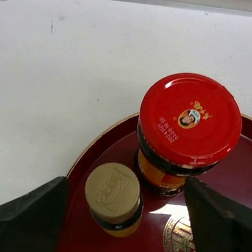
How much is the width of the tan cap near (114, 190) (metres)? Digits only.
0.027
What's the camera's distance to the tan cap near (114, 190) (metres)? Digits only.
0.124
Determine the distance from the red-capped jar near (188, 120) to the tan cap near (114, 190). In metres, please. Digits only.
0.068
